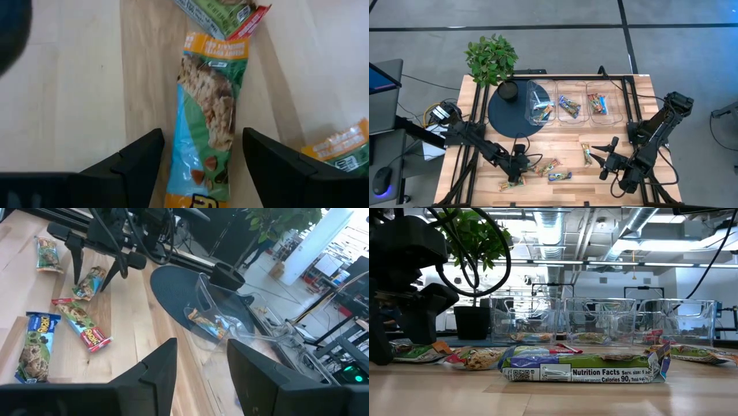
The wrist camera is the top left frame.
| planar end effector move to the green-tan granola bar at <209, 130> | 0.1cm to the right; 1.5cm up |
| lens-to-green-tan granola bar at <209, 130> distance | 8.7cm |
